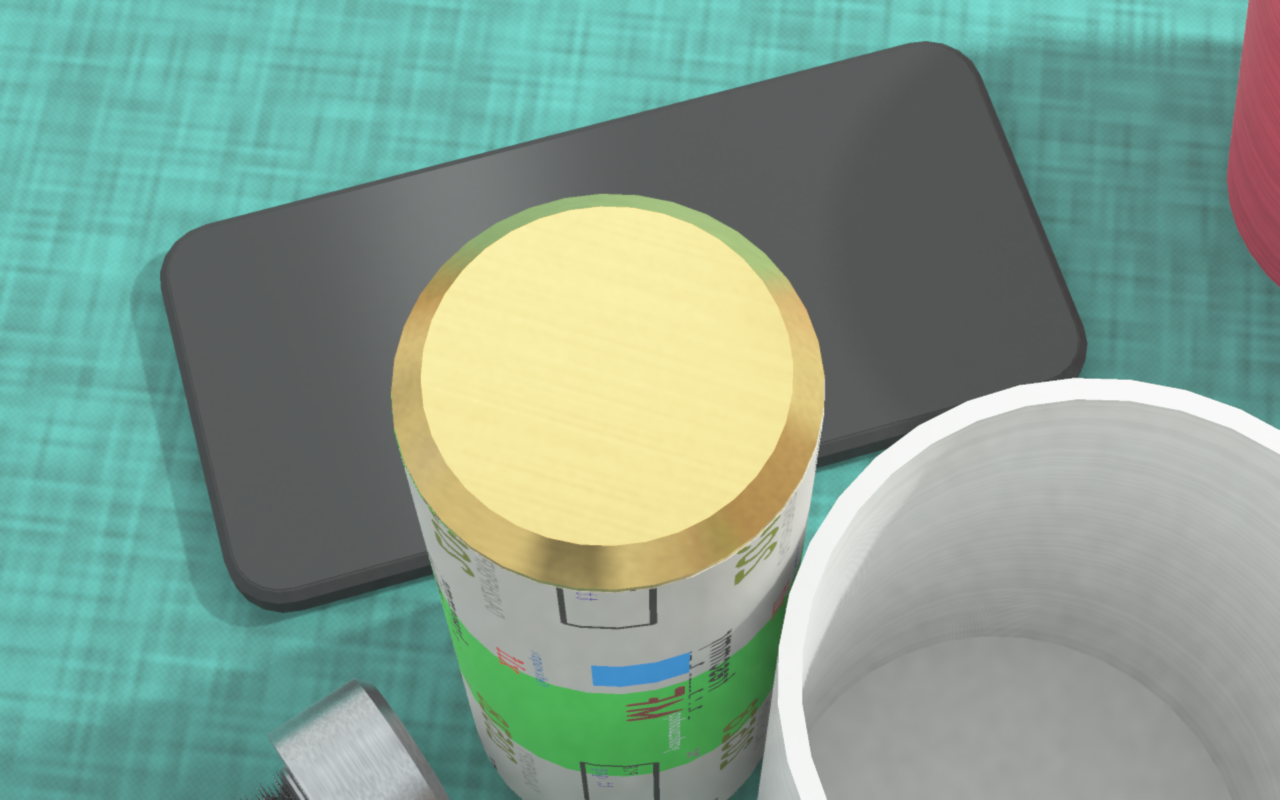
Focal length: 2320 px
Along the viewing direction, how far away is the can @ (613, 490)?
around 10.8in

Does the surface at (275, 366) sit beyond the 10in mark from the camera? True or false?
true

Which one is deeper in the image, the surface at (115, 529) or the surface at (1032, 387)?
the surface at (115, 529)

